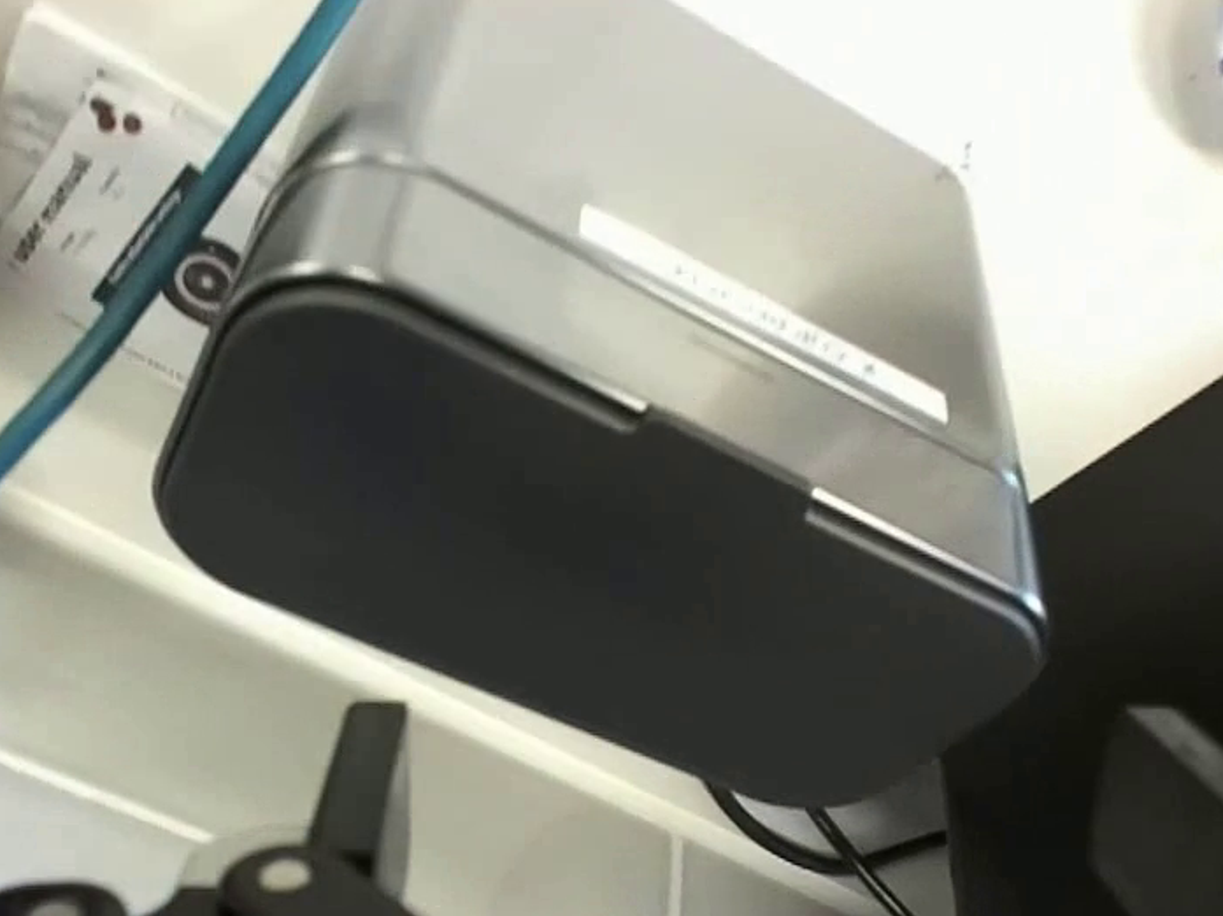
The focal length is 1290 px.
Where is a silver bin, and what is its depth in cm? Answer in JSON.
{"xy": [637, 365], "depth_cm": 31.0}
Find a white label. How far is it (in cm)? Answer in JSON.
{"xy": [765, 313], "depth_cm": 35.3}
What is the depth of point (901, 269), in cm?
41.5
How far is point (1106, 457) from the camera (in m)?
0.56
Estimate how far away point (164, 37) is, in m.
0.47
